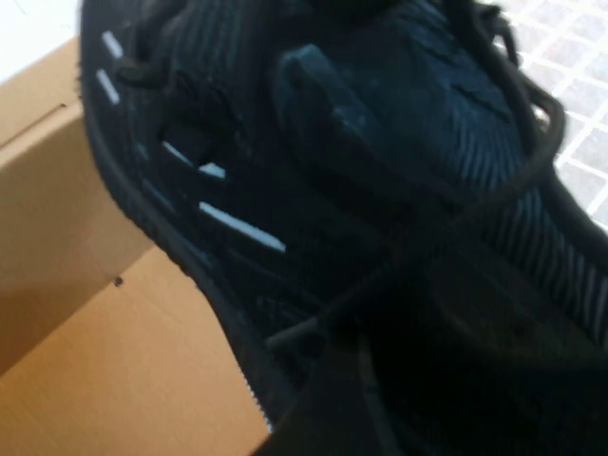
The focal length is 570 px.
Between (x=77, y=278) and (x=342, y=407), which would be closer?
(x=342, y=407)

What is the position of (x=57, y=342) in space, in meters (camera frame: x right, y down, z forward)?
(-0.163, 0.068, 0.390)

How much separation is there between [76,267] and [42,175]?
75 mm

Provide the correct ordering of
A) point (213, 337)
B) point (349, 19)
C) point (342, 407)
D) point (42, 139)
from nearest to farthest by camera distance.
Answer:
point (342, 407) < point (349, 19) < point (42, 139) < point (213, 337)

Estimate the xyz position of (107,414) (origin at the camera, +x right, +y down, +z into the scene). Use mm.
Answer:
(-118, 107, 355)

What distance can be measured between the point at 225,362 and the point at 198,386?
0.072 feet

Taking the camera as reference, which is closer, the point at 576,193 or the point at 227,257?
the point at 227,257

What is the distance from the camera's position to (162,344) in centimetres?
38.0

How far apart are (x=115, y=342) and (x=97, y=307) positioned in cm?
3.3

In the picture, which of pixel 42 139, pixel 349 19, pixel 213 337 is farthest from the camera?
pixel 213 337

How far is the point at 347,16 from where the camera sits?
0.11 m

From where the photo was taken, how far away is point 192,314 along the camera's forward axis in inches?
15.36

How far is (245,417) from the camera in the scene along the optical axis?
34.2 cm

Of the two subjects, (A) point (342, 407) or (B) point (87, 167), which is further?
(B) point (87, 167)

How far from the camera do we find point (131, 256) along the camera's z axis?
409 mm

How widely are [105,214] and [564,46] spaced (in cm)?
42.8

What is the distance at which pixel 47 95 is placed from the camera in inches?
19.43

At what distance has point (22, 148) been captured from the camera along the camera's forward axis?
0.31m

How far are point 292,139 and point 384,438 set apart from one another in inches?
2.54

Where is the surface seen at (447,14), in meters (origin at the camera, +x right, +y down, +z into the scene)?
(0.029, -0.045, 0.115)

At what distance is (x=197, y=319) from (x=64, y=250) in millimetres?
95

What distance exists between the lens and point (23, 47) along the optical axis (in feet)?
1.58

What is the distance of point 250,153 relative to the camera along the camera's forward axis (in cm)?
11.7
